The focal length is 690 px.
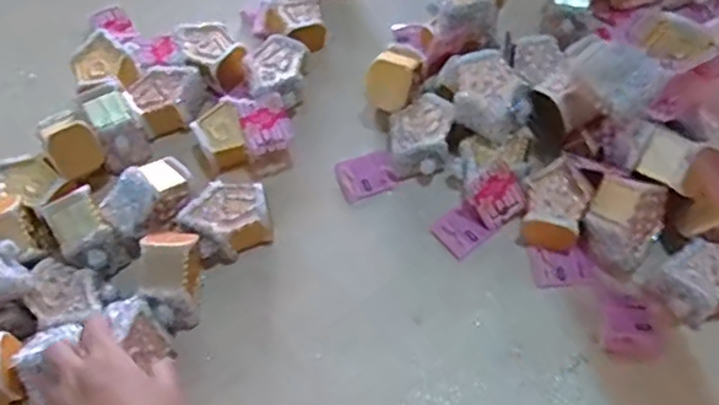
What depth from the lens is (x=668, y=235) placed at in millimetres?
639

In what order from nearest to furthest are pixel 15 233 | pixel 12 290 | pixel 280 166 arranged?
1. pixel 12 290
2. pixel 15 233
3. pixel 280 166

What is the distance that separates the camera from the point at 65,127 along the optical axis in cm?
67.2

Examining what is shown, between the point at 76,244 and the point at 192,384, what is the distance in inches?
6.65

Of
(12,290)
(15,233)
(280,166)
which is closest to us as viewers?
(12,290)

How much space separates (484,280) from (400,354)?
0.355 feet

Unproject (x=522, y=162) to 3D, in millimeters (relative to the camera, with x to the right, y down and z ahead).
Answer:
(158, -39, 667)

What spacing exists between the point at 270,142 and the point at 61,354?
0.291 m

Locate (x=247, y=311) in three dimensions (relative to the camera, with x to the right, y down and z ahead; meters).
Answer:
(-0.105, 0.102, 0.641)

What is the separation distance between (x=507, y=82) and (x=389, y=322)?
0.826 ft

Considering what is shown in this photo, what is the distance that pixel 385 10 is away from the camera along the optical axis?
0.853 meters

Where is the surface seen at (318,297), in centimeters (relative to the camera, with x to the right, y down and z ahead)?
(-3.9, 8.9, 64.5)

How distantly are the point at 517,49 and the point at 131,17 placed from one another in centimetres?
48.9

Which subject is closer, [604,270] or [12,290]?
[12,290]

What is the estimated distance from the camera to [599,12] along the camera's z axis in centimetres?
81.4

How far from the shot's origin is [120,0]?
0.885 meters

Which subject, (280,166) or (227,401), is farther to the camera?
(280,166)

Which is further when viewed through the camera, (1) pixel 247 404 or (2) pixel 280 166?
(2) pixel 280 166

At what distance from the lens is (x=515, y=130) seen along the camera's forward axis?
26.60 inches

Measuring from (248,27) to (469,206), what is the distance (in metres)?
0.355

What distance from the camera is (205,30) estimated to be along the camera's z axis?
2.495 feet

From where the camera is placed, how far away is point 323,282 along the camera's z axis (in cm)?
65.0

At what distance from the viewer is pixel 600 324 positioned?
62.6 centimetres
